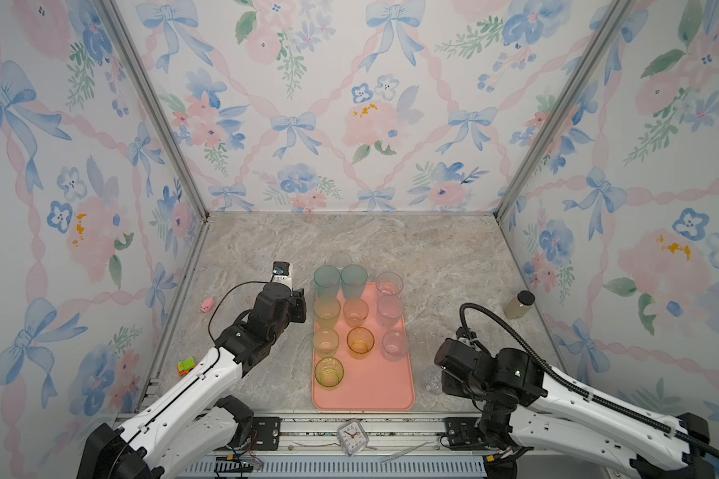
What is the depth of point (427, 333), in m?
0.930
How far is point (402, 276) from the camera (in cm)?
106.1
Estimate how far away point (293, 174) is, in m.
1.150
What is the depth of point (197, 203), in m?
1.211
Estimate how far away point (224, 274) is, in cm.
106.3
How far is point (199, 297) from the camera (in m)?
1.004
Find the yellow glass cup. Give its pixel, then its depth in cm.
(361, 340), 89.4 cm
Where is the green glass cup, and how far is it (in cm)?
(329, 372), 84.6 cm
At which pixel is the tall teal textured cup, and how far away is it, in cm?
(326, 278), 91.8 cm
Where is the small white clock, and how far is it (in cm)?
(352, 435), 73.7 cm
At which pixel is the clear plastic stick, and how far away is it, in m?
(399, 454), 0.732 m
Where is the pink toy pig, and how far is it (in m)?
(206, 306), 0.956 m
